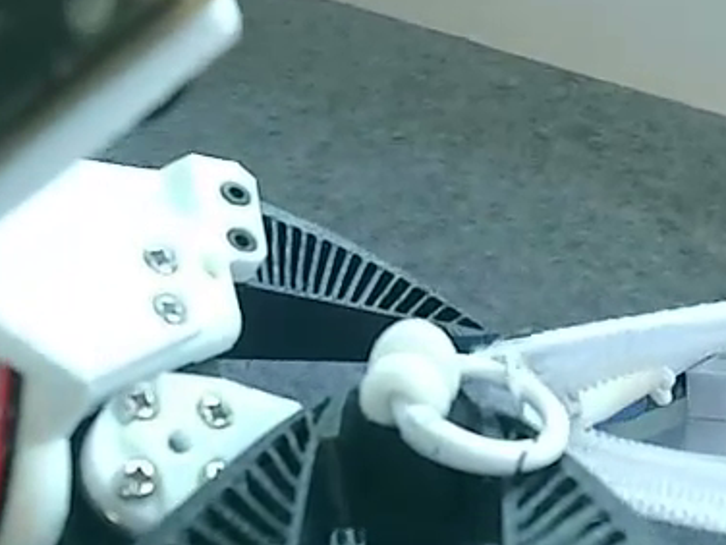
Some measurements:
Operator: I'd like the distance from the camera to pixel (2, 538). Tell me briefly.
Robot: 11.4 centimetres.
Operator: what is distance between pixel (632, 120) and pixel (2, 538)
Tell me briefly.
Robot: Somewhere around 43.9 centimetres.
Operator: For pixel (350, 142) and pixel (255, 60), which is farther from the camera? Tell me briefly.
Robot: That would be pixel (255, 60).
